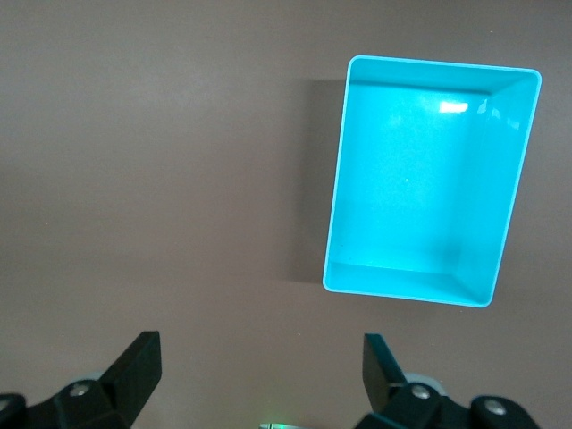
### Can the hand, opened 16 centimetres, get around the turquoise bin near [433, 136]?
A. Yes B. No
B.

